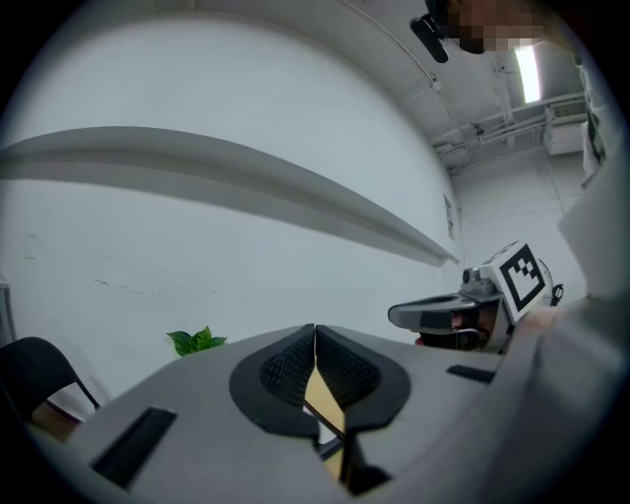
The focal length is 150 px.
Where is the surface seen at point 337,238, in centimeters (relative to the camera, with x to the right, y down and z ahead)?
(11.3, -6.9, 76.1)

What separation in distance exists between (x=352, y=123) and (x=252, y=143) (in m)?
0.63

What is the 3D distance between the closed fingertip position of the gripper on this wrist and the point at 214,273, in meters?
0.52

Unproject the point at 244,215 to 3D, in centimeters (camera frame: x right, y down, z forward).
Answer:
(-27.8, -14.5, 54.3)

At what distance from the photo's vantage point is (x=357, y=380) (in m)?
0.06

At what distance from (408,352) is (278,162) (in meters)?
0.58

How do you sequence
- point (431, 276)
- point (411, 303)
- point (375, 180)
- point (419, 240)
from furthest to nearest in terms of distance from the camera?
point (431, 276) > point (419, 240) > point (375, 180) > point (411, 303)

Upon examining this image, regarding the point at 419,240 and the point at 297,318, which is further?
the point at 419,240

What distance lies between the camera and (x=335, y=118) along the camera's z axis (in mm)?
608

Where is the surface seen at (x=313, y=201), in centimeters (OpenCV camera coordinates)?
(-0.9, -24.9, 70.5)

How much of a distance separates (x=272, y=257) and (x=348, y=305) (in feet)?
1.60

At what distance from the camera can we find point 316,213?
2.323 ft

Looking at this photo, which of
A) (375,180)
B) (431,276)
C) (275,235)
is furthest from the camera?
(431,276)

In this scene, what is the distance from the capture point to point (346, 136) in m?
0.63

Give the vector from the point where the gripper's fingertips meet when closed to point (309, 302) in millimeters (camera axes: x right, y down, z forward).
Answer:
(-34, 180, 550)

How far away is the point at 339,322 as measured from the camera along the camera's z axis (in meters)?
0.74

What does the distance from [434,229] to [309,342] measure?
5.109ft

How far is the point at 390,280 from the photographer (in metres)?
0.99

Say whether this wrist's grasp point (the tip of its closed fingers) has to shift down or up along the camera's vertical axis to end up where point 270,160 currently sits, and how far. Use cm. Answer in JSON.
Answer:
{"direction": "up", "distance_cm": 37.3}

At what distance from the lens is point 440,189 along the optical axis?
1.51 meters

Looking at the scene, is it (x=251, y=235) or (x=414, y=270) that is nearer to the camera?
(x=251, y=235)

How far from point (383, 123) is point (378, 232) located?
89.2 cm

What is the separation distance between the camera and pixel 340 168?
0.58m

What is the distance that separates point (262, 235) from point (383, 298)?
85.9cm

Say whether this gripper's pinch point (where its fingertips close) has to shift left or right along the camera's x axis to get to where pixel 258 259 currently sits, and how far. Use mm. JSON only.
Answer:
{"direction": "left", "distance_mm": 231}

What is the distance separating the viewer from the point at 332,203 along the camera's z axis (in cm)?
75.4
